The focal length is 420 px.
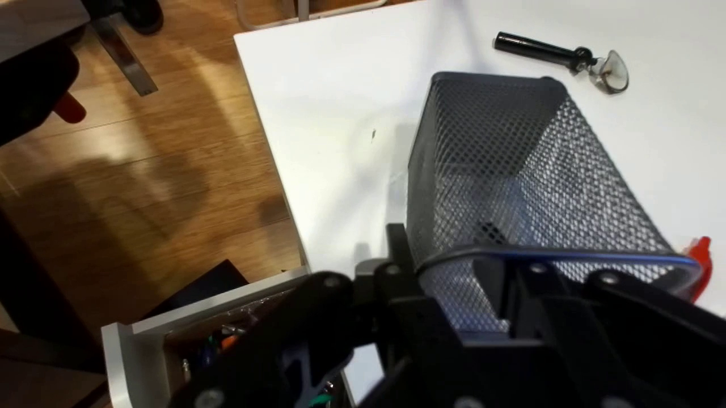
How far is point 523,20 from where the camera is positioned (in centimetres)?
32.1

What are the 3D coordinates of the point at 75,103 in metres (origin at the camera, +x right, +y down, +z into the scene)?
(-0.281, -0.100, 0.402)

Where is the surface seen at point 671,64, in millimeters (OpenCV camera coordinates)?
(232, -109, 317)

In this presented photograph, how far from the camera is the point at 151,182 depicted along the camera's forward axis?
105.7cm

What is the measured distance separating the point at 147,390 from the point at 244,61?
0.391 metres

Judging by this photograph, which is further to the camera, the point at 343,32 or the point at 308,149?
the point at 343,32

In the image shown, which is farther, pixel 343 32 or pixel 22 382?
pixel 22 382

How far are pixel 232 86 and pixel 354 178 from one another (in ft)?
3.516

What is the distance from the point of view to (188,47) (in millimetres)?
1243

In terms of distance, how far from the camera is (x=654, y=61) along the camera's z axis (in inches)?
12.50

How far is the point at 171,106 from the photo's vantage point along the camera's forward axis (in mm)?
1155

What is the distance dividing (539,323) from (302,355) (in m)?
0.057

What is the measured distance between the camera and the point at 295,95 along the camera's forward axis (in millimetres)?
278

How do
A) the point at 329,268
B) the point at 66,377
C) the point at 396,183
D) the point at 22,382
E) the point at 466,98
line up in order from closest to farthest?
the point at 466,98 < the point at 329,268 < the point at 396,183 < the point at 22,382 < the point at 66,377

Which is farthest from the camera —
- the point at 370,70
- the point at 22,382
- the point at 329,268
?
the point at 22,382

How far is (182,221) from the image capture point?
102.7 centimetres

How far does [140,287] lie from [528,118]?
1.001m

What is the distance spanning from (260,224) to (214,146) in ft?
0.856

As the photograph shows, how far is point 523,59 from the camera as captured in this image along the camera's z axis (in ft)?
1.008

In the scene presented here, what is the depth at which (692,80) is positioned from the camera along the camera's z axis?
0.312 metres

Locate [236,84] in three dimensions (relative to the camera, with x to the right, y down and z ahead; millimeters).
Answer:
(-379, -356, 1209)

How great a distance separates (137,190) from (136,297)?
0.270 meters

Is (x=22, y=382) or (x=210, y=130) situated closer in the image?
(x=22, y=382)
